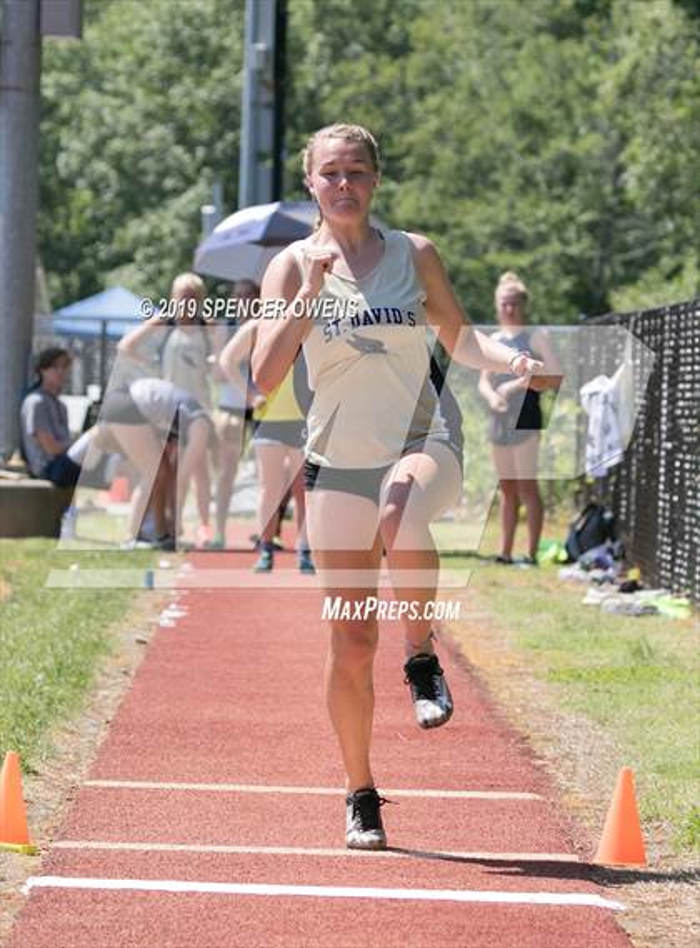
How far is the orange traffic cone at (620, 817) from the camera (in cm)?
650.0
